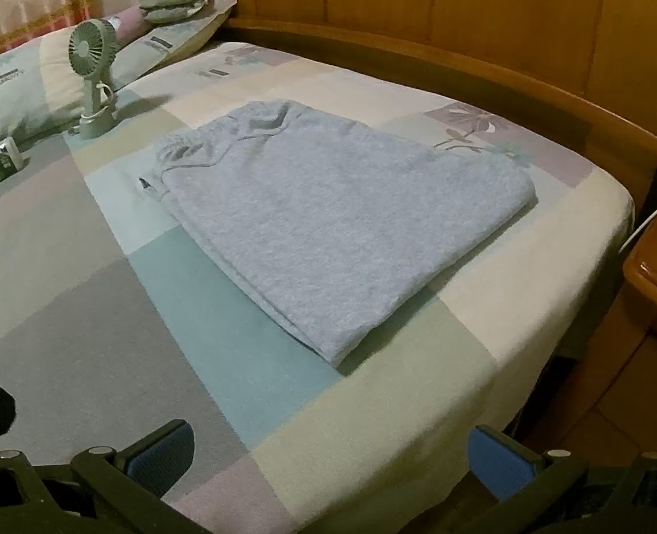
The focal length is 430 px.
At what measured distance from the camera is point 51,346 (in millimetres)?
295

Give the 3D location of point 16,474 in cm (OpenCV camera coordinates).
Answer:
(-6.4, 3.9, 6.1)

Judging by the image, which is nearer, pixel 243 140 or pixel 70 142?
pixel 243 140

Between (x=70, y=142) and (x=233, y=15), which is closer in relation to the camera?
(x=70, y=142)

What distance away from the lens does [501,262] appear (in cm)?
31.5

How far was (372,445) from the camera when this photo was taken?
225mm

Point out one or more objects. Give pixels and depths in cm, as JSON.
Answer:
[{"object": "fan", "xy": [91, 48], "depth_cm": 54.0}, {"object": "sweatpants", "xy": [341, 221], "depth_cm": 32.8}]

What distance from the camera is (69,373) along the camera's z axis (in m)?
0.273

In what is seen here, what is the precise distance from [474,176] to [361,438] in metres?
0.259

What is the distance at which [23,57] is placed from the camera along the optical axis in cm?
63.9

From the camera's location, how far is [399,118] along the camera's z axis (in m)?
0.514

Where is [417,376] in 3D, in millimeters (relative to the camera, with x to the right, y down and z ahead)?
(55, 67, 253)

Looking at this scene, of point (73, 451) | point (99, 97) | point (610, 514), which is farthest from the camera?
point (99, 97)

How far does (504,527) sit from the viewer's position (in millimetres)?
55

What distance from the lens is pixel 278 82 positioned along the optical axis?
0.667m

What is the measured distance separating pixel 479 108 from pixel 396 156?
229 mm

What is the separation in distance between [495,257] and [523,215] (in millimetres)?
67

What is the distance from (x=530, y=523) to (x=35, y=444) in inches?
12.08
